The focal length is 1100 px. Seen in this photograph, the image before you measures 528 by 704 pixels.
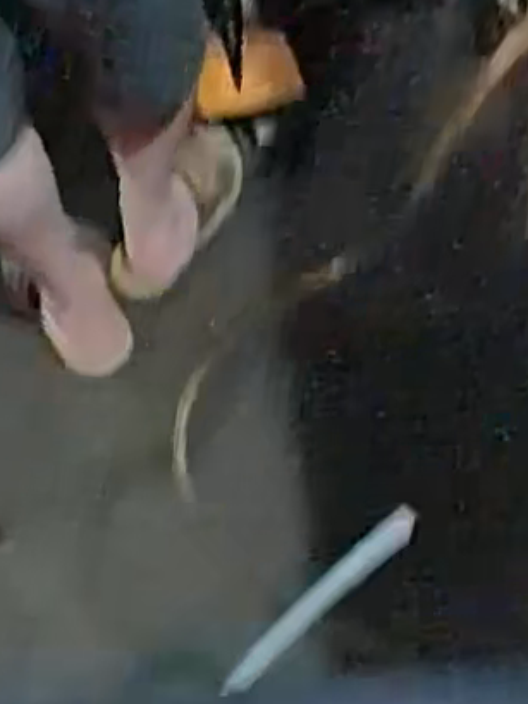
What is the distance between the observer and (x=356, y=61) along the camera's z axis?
1373 mm

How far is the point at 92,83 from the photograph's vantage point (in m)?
1.149

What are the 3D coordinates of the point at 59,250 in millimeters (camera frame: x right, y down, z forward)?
(-231, -114, 1315)

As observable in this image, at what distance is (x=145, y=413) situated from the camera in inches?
51.50

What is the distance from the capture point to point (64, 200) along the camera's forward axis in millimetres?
1281

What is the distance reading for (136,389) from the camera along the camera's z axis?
130.5cm

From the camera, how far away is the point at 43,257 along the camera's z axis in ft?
4.265

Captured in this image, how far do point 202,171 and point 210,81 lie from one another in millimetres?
124

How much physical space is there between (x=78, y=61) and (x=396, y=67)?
1.306 ft

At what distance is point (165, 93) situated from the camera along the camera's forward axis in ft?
3.841

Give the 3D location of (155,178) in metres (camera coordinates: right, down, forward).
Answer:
(-0.119, -0.193, 1.280)

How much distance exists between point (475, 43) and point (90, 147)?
490 mm

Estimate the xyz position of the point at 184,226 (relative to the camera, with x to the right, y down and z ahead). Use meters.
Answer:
(-0.091, -0.148, 1.345)

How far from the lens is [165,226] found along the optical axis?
134.3 centimetres

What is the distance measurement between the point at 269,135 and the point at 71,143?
11.66 inches

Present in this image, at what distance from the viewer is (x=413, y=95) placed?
135.2 centimetres

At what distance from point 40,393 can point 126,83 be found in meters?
0.375

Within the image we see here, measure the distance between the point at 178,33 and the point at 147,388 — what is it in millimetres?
407
